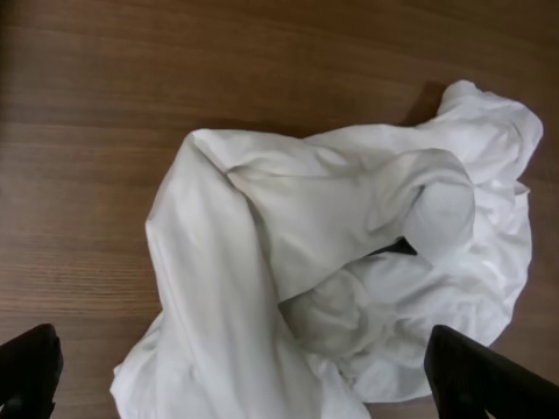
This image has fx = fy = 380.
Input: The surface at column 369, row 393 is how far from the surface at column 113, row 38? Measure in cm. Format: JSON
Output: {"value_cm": 36.2}
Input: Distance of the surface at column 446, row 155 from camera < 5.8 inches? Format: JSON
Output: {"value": false}
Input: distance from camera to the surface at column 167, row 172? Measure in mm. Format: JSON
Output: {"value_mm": 275}
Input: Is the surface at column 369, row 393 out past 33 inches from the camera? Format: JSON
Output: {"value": false}
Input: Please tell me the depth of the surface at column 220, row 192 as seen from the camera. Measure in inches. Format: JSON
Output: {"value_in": 10.3}
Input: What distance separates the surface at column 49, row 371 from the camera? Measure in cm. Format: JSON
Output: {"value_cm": 8.6}
